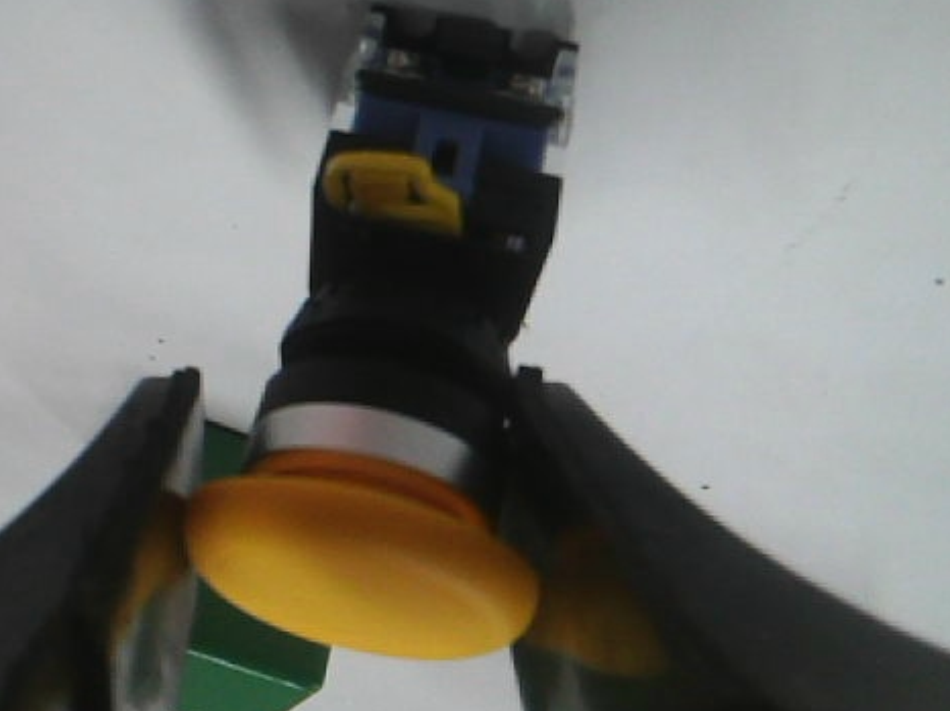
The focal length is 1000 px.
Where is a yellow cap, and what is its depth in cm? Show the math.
Position in the image: (351, 551)
Edges: (188, 521), (537, 586)
Apparent size = √((537 - 188)² + (586 - 521)²) = 355 px
Actual size ≈ 3.4 cm
Distance from the camera = focal length × actual size / apparent size = 1000 × 3.4 / 355 = 9.6 cm
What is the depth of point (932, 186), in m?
0.14
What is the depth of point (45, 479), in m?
0.27
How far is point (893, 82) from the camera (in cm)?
13.0
